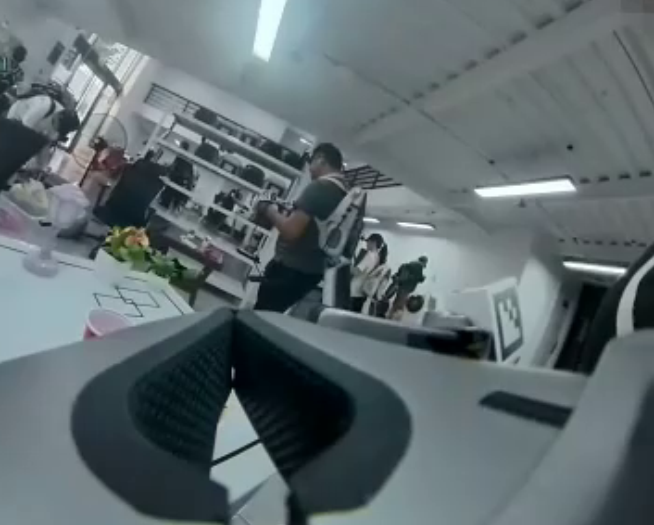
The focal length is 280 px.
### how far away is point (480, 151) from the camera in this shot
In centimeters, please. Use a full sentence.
Relative to the camera, point (480, 151) sits at a depth of 316.4 centimeters.

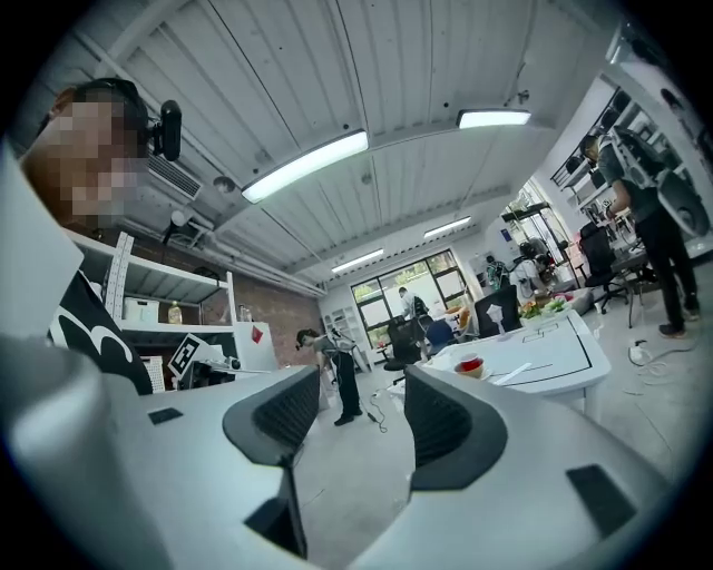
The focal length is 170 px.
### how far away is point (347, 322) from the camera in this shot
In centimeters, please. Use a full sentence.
Relative to the camera, point (347, 322) sits at a depth of 428.2 centimeters.

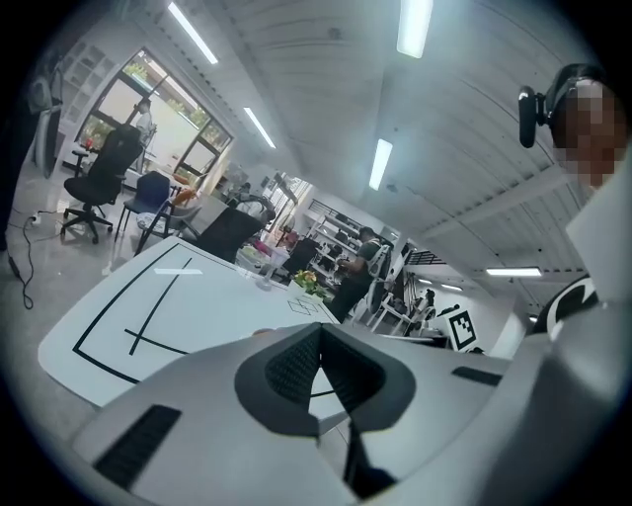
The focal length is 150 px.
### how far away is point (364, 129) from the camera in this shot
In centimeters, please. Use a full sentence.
Relative to the camera, point (364, 129) sits at a depth of 178.9 centimeters.

